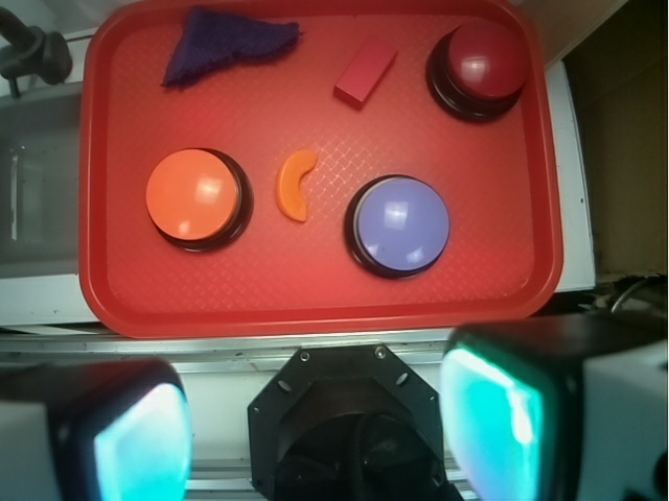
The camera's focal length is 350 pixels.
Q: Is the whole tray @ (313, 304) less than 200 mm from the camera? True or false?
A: False
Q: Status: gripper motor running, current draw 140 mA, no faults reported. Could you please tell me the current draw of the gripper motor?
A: The gripper motor's current draw is 140 mA.
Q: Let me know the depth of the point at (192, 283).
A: 289 mm
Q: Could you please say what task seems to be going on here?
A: A robot or hand-held gripper seems to be positioned over a tray, perhaps to press the buttons or pick up the small items.
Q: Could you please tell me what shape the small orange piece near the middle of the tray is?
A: It is a curved shape, like a crescent or arc.
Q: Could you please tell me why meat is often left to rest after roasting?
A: Resting helps the meat hold on to its juices, so it stays moist when it is carved.
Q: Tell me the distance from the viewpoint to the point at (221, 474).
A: 281 mm
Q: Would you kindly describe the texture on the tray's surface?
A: The tray has a fine raised crisscross texture on its surface.
